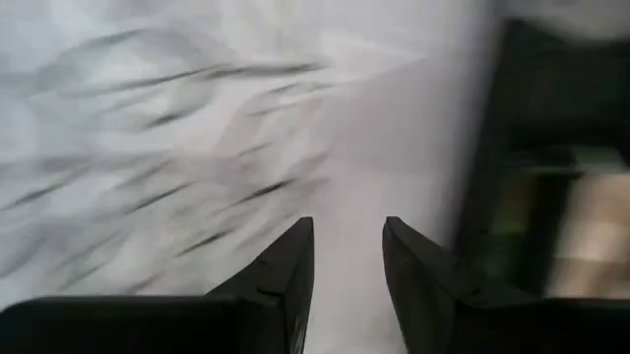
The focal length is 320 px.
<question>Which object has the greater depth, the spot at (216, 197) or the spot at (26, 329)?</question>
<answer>the spot at (216, 197)</answer>
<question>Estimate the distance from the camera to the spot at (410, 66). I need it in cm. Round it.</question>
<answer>15 centimeters</answer>
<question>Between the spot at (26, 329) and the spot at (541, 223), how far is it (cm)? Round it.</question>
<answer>24 centimeters</answer>
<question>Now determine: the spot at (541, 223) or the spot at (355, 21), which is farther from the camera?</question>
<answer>the spot at (541, 223)</answer>
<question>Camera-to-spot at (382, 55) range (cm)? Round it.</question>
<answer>14 centimeters</answer>
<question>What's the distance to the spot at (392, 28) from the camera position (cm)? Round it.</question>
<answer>14 centimeters</answer>
